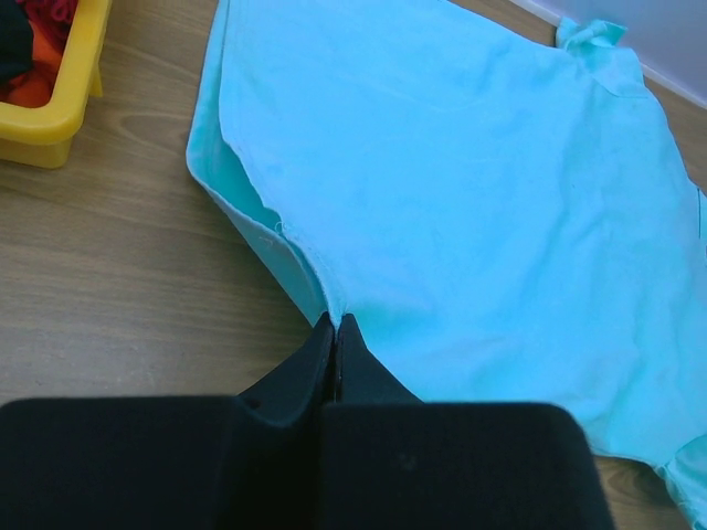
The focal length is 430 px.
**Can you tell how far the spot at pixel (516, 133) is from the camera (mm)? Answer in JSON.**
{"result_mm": 419}

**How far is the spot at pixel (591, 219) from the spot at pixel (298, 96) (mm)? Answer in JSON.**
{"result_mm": 308}

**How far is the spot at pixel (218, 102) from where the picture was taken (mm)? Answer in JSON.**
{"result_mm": 286}

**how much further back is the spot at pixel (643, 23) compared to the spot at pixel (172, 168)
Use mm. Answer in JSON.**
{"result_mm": 298}

